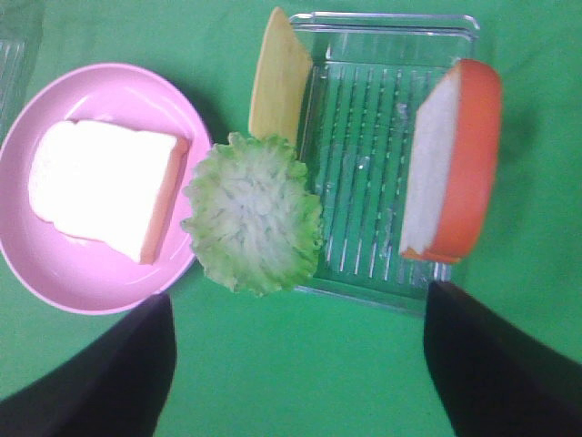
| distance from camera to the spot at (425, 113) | 29.1 centimeters |
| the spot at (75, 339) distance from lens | 39.4 centimeters |
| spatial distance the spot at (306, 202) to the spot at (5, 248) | 25.9 centimeters |
